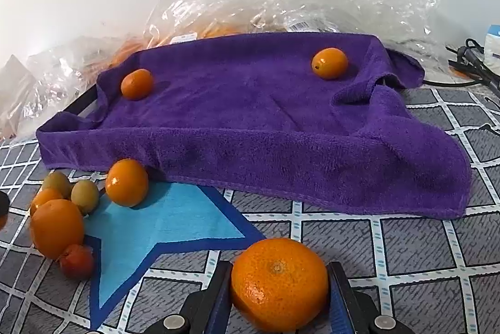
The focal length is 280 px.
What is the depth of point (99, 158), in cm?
18.9
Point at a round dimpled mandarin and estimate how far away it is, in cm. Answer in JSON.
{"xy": [280, 283], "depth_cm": 9.7}
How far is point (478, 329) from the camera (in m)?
0.09
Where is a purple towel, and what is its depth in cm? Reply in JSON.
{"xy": [255, 115], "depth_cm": 21.4}
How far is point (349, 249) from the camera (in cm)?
13.5
